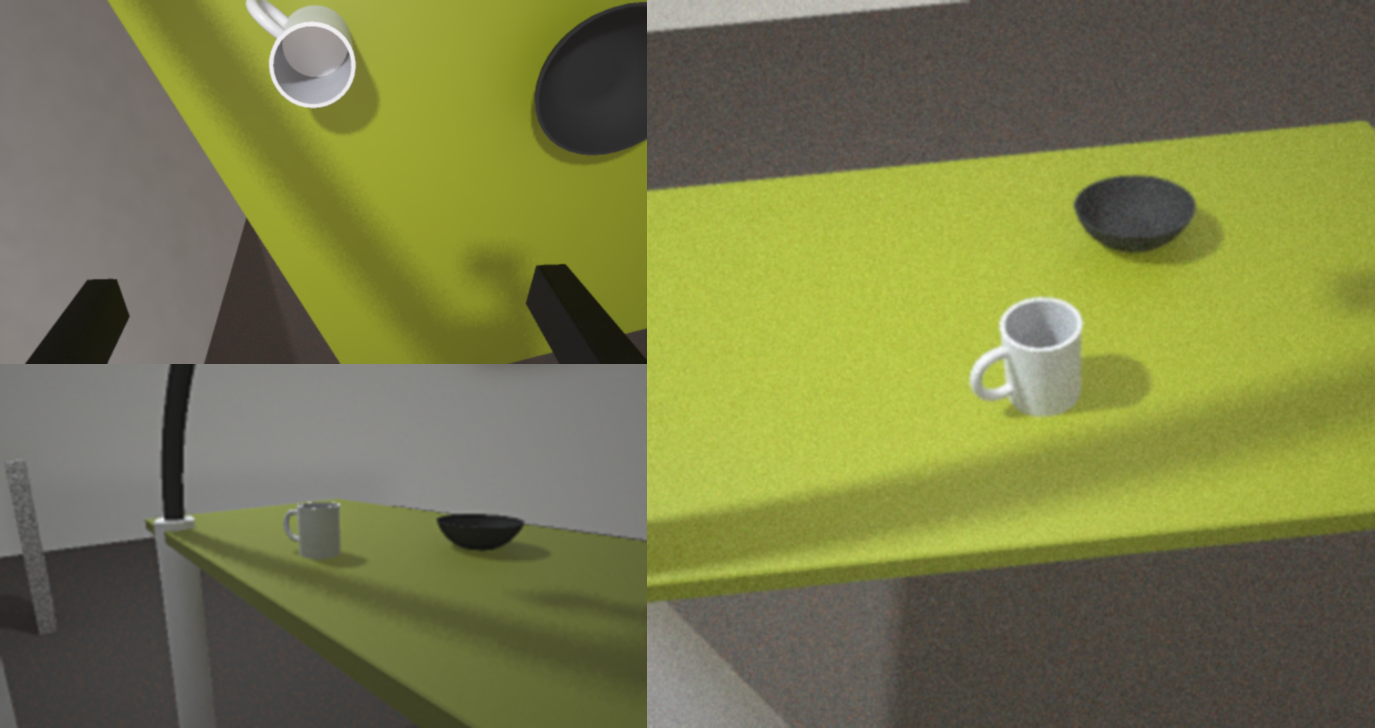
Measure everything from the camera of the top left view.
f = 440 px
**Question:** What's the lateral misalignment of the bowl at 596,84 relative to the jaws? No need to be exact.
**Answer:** 27 centimetres to the right

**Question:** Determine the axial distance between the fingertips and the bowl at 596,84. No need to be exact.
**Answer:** ~34 centimetres

